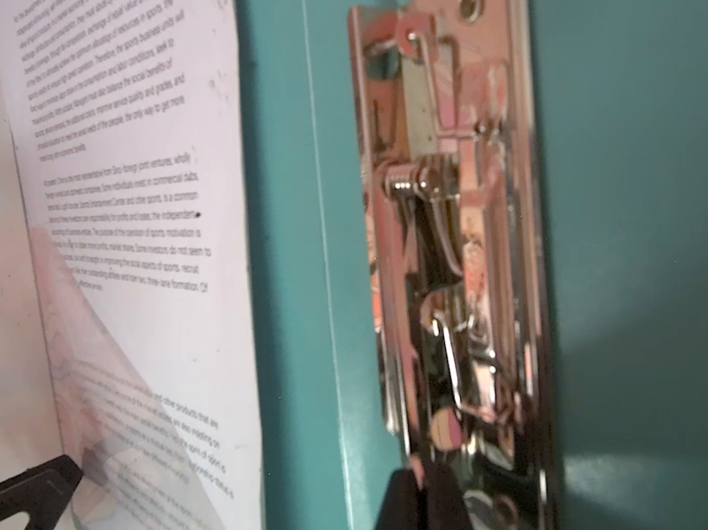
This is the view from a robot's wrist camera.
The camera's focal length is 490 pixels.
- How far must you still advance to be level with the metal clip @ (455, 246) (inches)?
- Approximately 0.7 inches
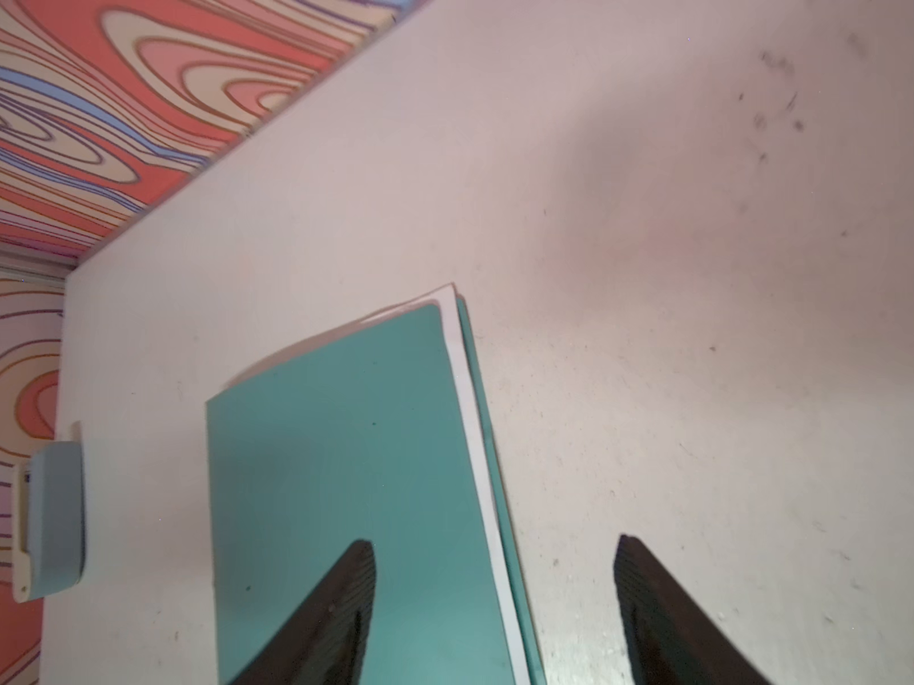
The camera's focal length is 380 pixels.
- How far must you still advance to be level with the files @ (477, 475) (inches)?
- Approximately 3.9 inches
